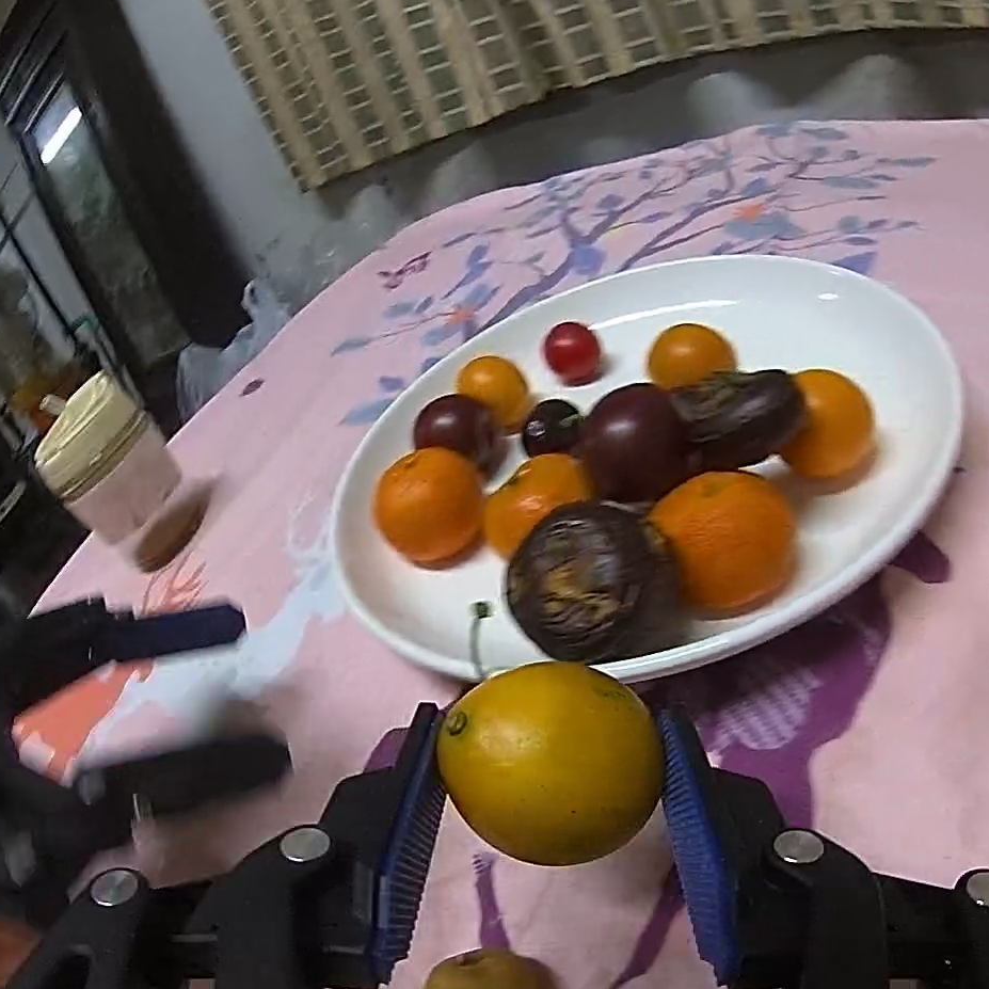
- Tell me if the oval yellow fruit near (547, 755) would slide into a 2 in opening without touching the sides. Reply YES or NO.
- YES
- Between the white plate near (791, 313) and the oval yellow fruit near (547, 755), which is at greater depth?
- The white plate, it's more distant.
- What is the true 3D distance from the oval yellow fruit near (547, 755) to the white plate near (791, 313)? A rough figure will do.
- Best guess: 10 in.
